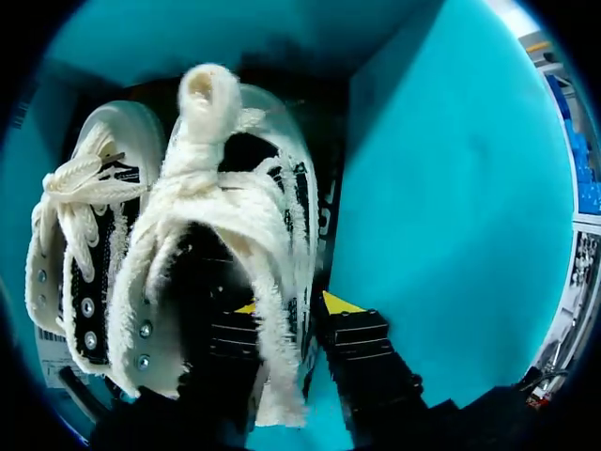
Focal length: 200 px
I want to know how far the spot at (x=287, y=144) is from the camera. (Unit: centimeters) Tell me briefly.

Looks like 9.9cm.

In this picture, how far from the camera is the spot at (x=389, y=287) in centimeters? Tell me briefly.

Around 8.4cm.

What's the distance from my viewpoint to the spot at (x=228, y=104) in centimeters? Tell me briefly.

Close to 6.6cm.

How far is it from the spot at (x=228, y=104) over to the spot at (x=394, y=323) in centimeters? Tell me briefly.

About 11.9cm apart.

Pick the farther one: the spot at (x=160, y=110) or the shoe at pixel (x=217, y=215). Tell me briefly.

It's the spot at (x=160, y=110).

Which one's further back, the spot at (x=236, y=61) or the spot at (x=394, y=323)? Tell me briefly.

The farther one is the spot at (x=236, y=61).

